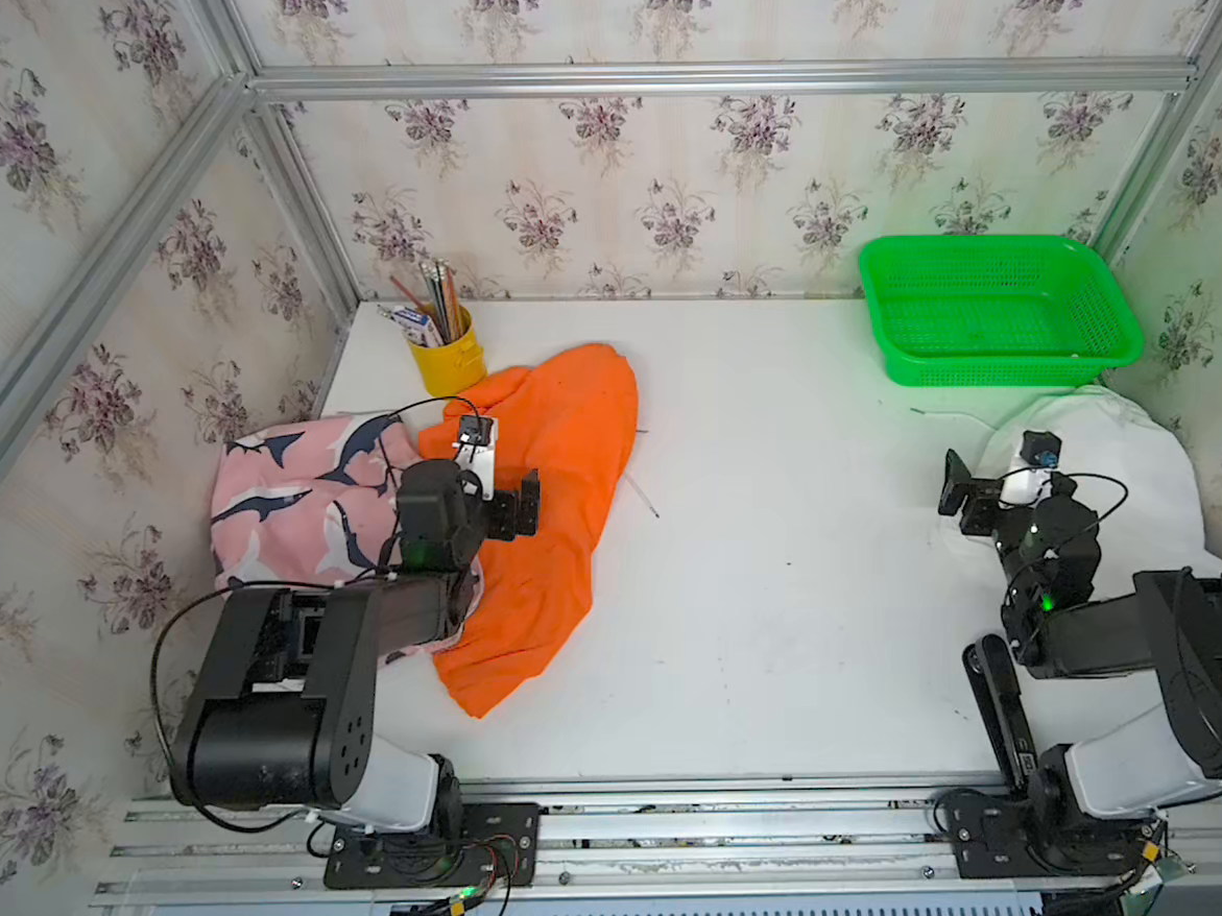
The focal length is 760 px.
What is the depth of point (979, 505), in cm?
83.0
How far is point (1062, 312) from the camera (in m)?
1.20
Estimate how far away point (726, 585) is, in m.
0.92
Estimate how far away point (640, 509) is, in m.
0.99
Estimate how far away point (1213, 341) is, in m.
0.99
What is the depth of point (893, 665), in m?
0.87
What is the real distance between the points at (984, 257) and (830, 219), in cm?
25.7
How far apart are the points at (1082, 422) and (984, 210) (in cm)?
35.5
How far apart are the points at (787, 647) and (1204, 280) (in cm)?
72.7
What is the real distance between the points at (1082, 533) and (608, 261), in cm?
78.7
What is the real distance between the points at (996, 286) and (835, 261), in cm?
24.7
